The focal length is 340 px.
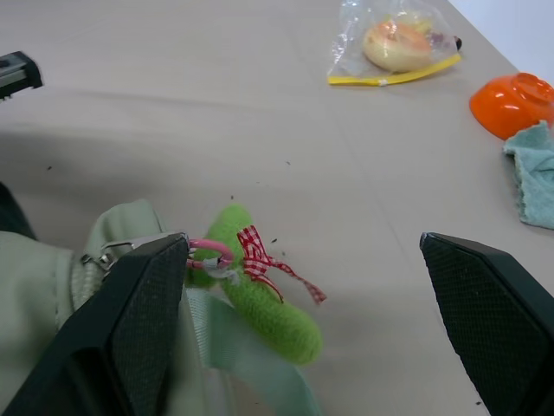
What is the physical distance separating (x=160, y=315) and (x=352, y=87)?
40.9cm

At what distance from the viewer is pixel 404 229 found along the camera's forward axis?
1.058 feet

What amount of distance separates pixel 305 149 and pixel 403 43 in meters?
0.220

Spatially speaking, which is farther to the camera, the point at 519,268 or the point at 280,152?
the point at 280,152

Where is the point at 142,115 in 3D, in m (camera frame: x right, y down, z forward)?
(-0.124, -0.088, 0.328)

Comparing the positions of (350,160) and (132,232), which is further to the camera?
(350,160)

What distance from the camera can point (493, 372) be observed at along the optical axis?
0.071m

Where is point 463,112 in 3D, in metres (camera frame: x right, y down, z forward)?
(0.255, -0.127, 0.455)

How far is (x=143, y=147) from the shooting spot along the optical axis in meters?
0.308

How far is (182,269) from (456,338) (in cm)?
7.4

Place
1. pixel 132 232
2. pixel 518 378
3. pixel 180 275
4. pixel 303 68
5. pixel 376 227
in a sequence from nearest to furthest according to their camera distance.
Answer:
pixel 518 378 → pixel 180 275 → pixel 132 232 → pixel 376 227 → pixel 303 68

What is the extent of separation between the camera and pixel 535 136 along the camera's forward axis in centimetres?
41.7

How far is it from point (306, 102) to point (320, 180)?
11.0 centimetres

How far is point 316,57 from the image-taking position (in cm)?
44.4

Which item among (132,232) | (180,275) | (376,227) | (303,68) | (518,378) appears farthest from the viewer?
(303,68)

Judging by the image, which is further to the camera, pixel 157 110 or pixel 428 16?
pixel 428 16

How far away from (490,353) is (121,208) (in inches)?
4.78

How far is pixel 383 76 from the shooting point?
0.444 metres

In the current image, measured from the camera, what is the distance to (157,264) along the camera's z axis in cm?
7.8

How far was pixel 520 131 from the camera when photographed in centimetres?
42.4

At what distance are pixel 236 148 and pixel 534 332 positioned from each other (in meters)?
0.294

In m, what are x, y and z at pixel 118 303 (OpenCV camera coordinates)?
(-0.028, 0.018, 0.063)

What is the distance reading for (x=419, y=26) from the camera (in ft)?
1.576
